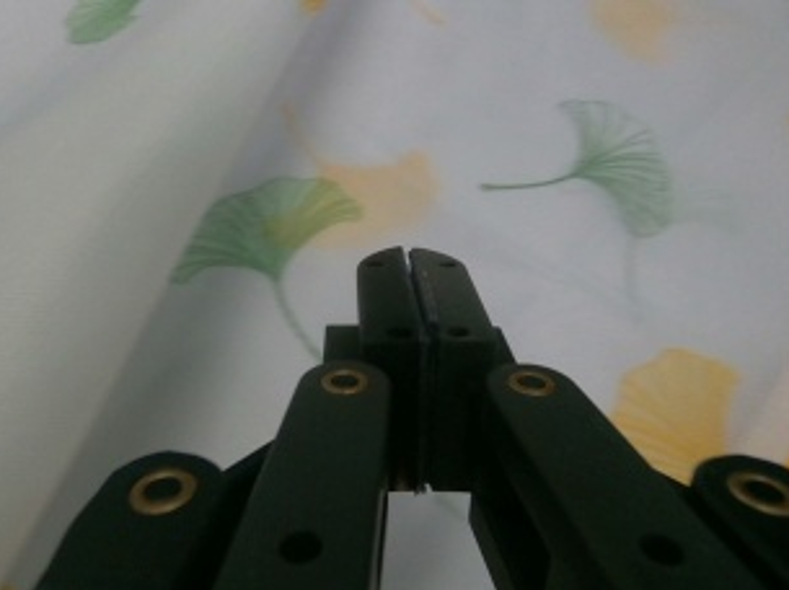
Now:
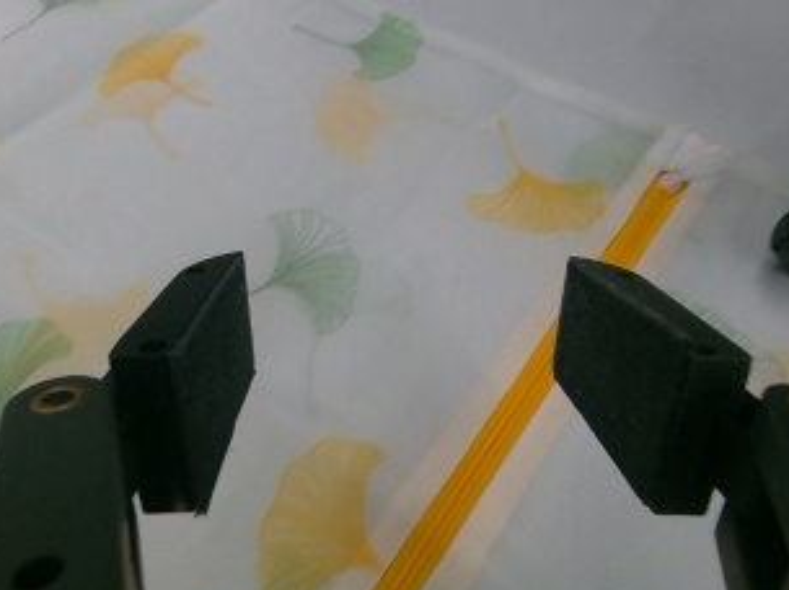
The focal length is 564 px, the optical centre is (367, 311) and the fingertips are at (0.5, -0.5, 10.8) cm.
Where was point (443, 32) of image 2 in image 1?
out of view
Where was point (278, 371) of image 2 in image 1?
[593, 268]
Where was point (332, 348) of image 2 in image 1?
[652, 252]
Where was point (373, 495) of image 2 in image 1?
[731, 418]
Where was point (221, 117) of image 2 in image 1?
out of view
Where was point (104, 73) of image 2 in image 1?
out of view
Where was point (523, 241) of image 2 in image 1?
out of view
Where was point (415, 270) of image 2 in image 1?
[738, 183]
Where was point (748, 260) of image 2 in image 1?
out of view
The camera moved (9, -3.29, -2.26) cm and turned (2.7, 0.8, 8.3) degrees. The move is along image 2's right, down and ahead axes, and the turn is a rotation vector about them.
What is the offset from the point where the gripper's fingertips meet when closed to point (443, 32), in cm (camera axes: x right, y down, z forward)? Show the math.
Match in image 1: out of view, so can't triangulate
Depth ≈ 27.3 cm
Right of the camera = (x - centre x) * depth / focal length = (443 - 367) * 27.3 / 564 = 3.7 cm
Down from the camera = (y - centre y) * depth / focal length = (32 - 311) * 27.3 / 564 = -13.5 cm
Offset = (right, down, depth) - fingertips = (3.7, -13.5, 27.3) - (0.5, -0.5, 10.8) = (3.2, -13.0, 16.5) cm
Between the fingers? no
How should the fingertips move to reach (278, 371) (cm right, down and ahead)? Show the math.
Match in image 1: (593, 268)
Lens distortion: small
With the camera's turn undone = (593, 268) rotated by (-2.7, -0.8, -8.3) degrees = (577, 263)
Disparity in x = 577 - 278 = 299 px
Pixels from centre = 577 - 367 = 210 px
Depth = (focal length * move right - pixels from centre * move ahead) / disparity = (564 * 9 - 210 * (-2.26)) / 299 = (5076 - (-474.6)) / 299 = 5550.6 / 299 = 18.6 cm
Right of the camera = (x - centre x) * depth / focal length = (278 - 367) * 18.6 / 564 = -2.9 cm
Down from the camera = (y - centre y) * depth / focal length = (371 - 311) * 18.6 / 564 = 2.0 cm
Offset = (right, down, depth) - fingertips = (-2.9, 2.0, 18.6) - (0.5, -0.5, 10.8) = (-3.4, 2.5, 7.8) cm
Between the fingers? no
